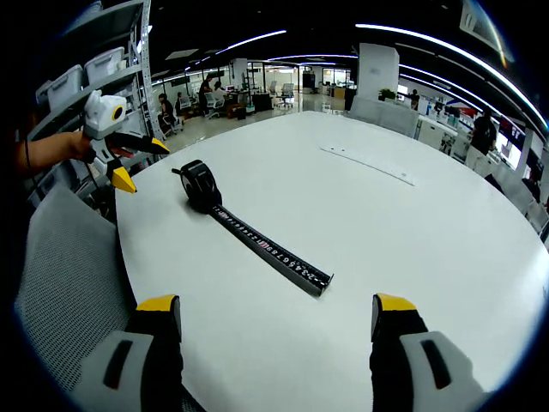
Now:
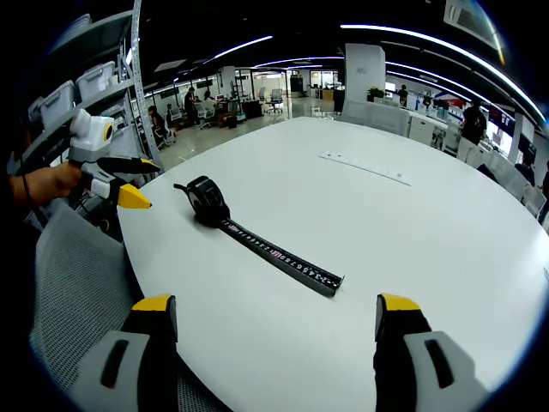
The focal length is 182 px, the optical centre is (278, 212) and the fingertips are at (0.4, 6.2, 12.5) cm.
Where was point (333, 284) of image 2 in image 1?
[320, 283]
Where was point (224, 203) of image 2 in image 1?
[216, 189]
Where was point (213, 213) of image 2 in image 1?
[204, 198]
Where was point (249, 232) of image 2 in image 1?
[238, 219]
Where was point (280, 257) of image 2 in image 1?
[267, 248]
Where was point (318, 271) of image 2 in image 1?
[306, 267]
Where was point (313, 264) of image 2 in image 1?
[301, 259]
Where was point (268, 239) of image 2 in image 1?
[257, 228]
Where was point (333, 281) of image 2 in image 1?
[320, 279]
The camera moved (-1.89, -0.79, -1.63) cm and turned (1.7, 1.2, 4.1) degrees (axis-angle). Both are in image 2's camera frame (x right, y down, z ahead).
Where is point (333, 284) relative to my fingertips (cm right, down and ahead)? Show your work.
Same point in image 1: (320, 283)
Lens distortion: too large to triangulate
Depth ≈ 21.2 cm
Right of the camera ≈ 7.1 cm
Down from the camera ≈ 9.3 cm
From the fingertips = (right, down, depth) − fingertips = (7.1, 9.3, 21.2) − (0.4, 6.2, 12.5) = (6.7, 3.1, 8.7) cm
Between the fingers? no
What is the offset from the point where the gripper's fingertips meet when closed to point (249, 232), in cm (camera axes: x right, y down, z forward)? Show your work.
Same point in image 1: (238, 219)
Lens distortion: small
With the camera's turn undone = (238, 219) rotated by (-1.7, -1.2, -4.1) degrees = (235, 227)
Disparity in x = 235 − 249 = -14 px
Pixels from centre = 235 − 278 = -43 px
Depth = (focal length × move right − pixels from centre × move ahead) ÷ disparity = (182 × (-1.89) − (-43) × (-1.63)) ÷ (-14) = (-343.98 − 70.09) ÷ (-14) = -414.07 ÷ (-14) = 29.6 cm
Right of the camera = (x − centre x) × depth ÷ focal length = (249 − 278) × 29.6 ÷ 182 = -4.7 cm
Down from the camera = (y − centre y) × depth ÷ focal length = (232 − 212) × 29.6 ÷ 182 = 3.3 cm
From the fingertips = (right, down, depth) − fingertips = (-4.7, 3.3, 29.6) − (0.4, 6.2, 12.5) = (-5.1, -2.9, 17.1) cm
Between the fingers? no
